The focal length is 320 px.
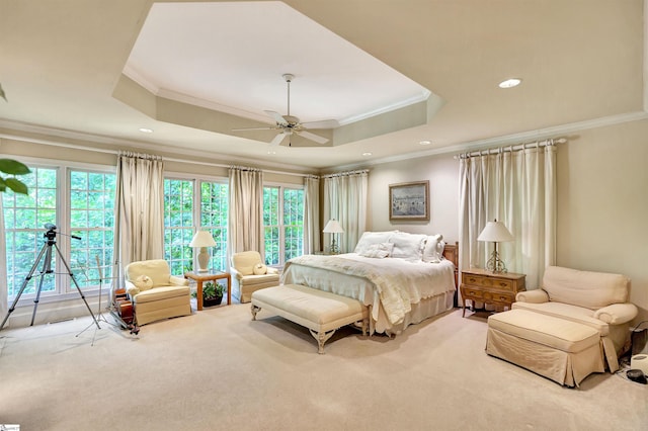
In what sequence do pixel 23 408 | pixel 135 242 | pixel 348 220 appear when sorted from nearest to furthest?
pixel 23 408
pixel 135 242
pixel 348 220

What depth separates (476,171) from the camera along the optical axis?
4785 mm

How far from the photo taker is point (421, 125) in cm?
401

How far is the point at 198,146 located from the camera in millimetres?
5211

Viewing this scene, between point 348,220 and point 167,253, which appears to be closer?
point 167,253

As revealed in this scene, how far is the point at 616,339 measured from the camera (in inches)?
120

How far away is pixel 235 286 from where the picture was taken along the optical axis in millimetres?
5574

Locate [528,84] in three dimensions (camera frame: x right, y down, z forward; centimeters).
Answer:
(178, -115, 276)

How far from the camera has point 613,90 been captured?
2.92 m

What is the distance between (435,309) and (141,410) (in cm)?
371

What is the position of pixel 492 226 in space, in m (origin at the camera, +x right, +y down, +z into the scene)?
(2.22, 0.14, 4.16)

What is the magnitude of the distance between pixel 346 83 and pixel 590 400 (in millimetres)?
3640

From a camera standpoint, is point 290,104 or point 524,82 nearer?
point 524,82

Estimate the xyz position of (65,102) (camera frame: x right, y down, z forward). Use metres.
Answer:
(-2.67, -1.17, 3.26)

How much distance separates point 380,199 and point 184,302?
3.91 meters

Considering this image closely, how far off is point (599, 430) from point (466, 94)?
9.04ft

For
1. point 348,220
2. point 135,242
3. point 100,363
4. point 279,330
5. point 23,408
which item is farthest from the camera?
point 348,220

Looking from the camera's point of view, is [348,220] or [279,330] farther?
[348,220]

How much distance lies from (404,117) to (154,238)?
13.8ft

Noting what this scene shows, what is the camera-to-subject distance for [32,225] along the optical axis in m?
4.26

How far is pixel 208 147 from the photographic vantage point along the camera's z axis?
208 inches

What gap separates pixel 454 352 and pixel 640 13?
3033mm

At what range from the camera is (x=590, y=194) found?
381 centimetres
